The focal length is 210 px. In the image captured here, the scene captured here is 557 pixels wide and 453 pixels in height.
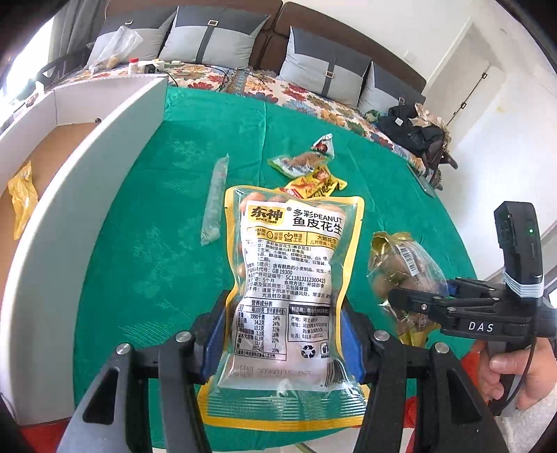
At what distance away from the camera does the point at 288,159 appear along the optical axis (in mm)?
377

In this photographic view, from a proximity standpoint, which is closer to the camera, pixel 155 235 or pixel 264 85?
pixel 155 235

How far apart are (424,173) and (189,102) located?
4.530ft

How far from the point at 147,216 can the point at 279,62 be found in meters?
1.356

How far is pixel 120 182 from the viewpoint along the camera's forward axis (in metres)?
0.228

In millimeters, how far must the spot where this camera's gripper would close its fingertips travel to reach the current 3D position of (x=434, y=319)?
126

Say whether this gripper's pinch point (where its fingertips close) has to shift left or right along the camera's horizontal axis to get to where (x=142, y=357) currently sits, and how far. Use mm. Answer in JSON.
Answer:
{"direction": "left", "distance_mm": 56}

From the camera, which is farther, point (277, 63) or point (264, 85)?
point (277, 63)

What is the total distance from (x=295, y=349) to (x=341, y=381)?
0.035 metres

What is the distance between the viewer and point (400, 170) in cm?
61.5

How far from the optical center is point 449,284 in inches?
7.38

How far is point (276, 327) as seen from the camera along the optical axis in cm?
10.3

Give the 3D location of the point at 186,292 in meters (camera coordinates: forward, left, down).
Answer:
(0.198, 0.096, 0.053)

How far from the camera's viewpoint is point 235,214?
0.422 feet

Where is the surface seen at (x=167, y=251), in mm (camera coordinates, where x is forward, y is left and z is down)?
(214, 125, 12)

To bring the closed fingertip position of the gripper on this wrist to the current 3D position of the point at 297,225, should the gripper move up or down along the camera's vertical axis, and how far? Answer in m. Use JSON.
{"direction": "up", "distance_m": 0.043}

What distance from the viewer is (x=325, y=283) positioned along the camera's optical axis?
0.115m

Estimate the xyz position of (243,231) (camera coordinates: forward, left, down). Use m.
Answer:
(0.122, 0.021, -0.005)

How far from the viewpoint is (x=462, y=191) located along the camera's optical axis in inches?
67.78

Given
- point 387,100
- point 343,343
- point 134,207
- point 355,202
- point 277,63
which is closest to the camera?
point 343,343

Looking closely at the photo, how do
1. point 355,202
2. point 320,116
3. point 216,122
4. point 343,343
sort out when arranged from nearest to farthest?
point 343,343, point 355,202, point 216,122, point 320,116

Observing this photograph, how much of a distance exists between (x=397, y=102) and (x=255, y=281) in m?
1.668

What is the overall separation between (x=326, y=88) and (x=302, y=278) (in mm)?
1369

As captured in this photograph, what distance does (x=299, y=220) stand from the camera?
0.125 meters

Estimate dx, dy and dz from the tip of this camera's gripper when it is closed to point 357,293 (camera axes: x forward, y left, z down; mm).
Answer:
(143, -105, 38)

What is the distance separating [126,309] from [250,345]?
15.2 cm
